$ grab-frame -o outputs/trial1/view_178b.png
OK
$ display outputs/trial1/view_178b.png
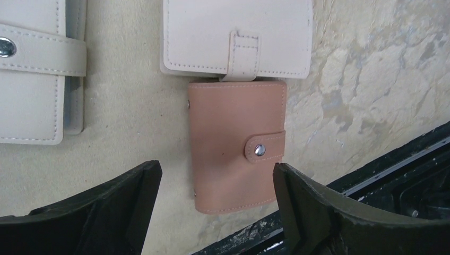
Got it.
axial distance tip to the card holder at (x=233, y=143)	1 in
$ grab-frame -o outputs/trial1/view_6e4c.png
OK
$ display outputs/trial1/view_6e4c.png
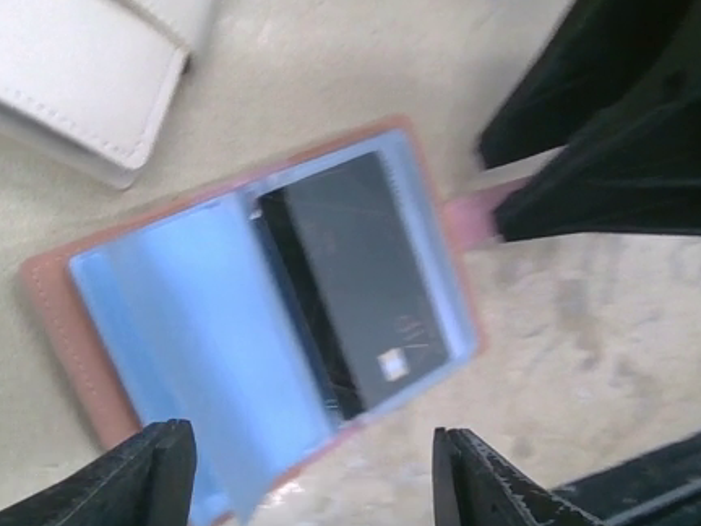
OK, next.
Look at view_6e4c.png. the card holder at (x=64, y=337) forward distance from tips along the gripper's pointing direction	2 in
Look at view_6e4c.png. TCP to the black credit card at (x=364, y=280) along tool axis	4 in
